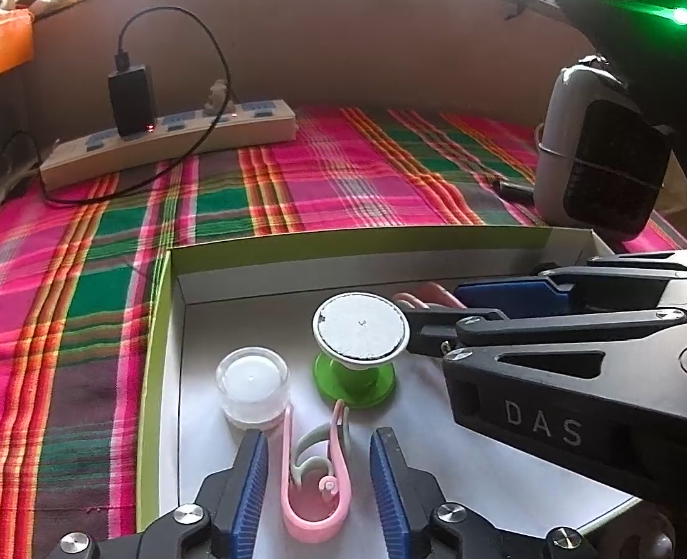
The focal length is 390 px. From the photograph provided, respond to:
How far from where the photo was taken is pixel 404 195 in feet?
0.923

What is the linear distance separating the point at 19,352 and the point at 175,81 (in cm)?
39.5

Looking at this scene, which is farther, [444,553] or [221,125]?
[221,125]

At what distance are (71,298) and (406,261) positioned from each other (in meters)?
0.184

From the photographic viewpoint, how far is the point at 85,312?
17.1cm

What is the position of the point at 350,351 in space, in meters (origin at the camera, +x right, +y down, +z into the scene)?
(0.002, 0.023, 0.124)

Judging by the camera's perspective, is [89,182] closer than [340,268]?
No

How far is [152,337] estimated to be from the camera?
0.392 ft

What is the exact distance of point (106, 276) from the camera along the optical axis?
0.636 feet

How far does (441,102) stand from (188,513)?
562 mm

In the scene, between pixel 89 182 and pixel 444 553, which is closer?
pixel 444 553

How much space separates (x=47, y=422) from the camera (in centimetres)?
12.3

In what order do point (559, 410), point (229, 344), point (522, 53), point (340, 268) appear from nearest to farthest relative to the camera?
1. point (559, 410)
2. point (229, 344)
3. point (340, 268)
4. point (522, 53)

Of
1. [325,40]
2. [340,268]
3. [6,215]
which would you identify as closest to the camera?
[340,268]

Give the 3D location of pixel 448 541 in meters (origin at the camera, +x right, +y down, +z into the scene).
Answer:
(0.024, 0.054, 0.066)

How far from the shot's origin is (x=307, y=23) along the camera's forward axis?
1.347 feet

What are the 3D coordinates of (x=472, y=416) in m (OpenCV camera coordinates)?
(0.030, 0.031, 0.082)

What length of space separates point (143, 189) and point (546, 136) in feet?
1.021

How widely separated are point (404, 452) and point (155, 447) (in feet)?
0.285

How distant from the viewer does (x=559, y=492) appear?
11.8 cm

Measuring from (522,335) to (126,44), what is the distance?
20.49 inches

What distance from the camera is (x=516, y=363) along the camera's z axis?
8.1cm

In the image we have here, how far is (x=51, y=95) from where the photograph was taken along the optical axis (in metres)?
0.359
